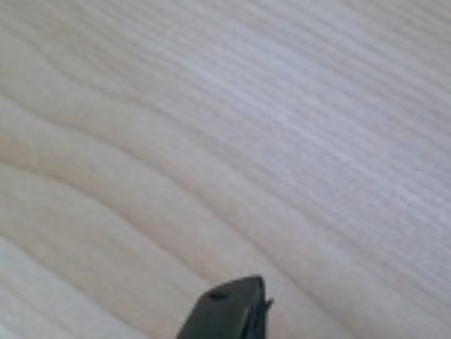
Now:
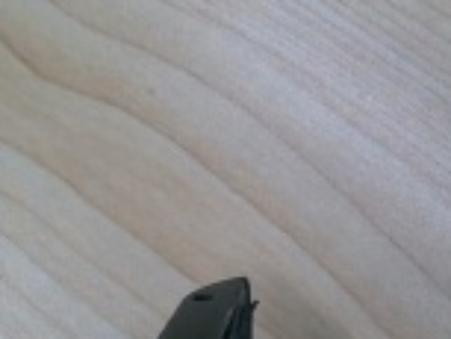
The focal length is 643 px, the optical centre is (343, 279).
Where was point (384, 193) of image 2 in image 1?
[287, 240]
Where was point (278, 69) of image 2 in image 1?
[197, 142]
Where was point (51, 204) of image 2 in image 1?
[8, 267]
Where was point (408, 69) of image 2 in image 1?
[305, 135]
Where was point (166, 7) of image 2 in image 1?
[104, 96]
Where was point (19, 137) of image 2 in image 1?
out of view
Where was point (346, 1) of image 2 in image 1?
[253, 82]
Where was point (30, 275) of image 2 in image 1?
out of view
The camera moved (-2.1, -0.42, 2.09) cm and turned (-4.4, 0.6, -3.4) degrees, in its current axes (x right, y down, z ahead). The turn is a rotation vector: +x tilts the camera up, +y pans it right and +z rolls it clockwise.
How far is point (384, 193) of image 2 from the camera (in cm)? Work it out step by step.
Match in image 1: (287, 240)
Lens distortion: small
Without the rotation = (287, 240) rotated by (4.4, -0.6, 3.4) degrees = (284, 187)
Disparity in x = 284 - 384 = -100 px
Pixels from centre = 284 - 343 = -59 px
Depth = (focal length * move right - pixels from centre * move ahead) / disparity = (643 * (-2.1) - (-59) * 2.09) / (-100) = (-1350.3 - (-123.31)) / (-100) = -1226.99 / (-100) = 12.3 cm
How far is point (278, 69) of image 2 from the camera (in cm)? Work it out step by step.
Match in image 1: (197, 142)
Lens distortion: small
Without the rotation = (197, 142) rotated by (4.4, -0.6, 3.4) degrees = (197, 80)
Disparity in x = 197 - 278 = -81 px
Pixels from centre = 197 - 343 = -146 px
Depth = (focal length * move right - pixels from centre * move ahead) / disparity = (643 * (-2.1) - (-146) * 2.09) / (-81) = (-1350.3 - (-305.14)) / (-81) = -1045.16 / (-81) = 12.9 cm
